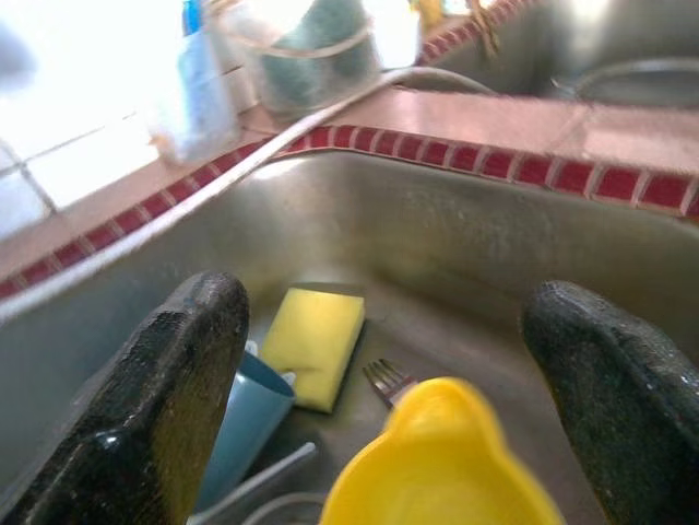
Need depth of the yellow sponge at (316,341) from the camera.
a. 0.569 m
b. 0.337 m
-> b
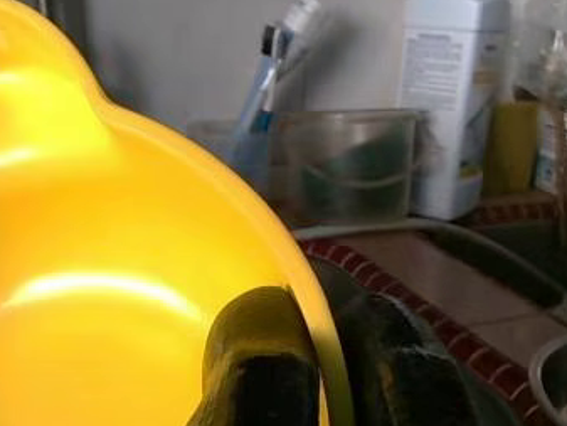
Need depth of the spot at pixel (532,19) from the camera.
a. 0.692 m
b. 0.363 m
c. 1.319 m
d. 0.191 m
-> a
